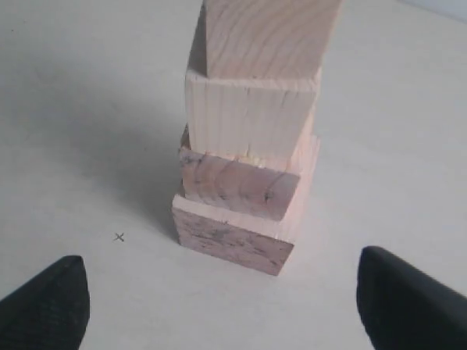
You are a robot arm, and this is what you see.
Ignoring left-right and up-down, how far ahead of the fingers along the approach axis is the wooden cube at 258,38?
1.0 inches
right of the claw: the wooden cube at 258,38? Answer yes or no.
yes
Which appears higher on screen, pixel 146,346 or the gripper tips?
the gripper tips
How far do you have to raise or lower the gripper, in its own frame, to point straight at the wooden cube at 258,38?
2.8 inches up
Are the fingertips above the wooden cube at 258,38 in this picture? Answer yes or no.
no
